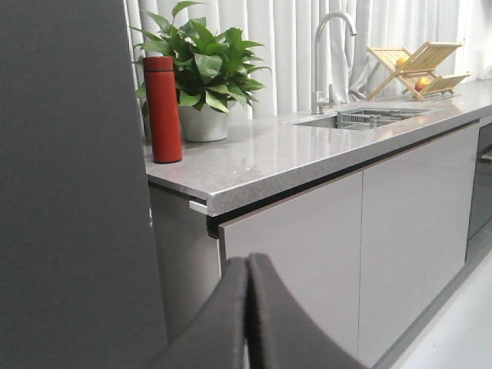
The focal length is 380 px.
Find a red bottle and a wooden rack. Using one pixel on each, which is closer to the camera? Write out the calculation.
Red bottle: at (162, 108), depth ≈ 85.6 cm
Wooden rack: at (418, 64), depth ≈ 217.8 cm
Compare the depths: 85.6 < 217.8
Answer: red bottle
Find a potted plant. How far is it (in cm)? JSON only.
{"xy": [203, 78], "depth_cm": 101.4}
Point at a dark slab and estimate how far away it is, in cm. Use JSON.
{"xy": [69, 192], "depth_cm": 44.5}
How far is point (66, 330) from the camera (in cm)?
46.6
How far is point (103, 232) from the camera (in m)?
0.483
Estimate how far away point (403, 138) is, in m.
1.161
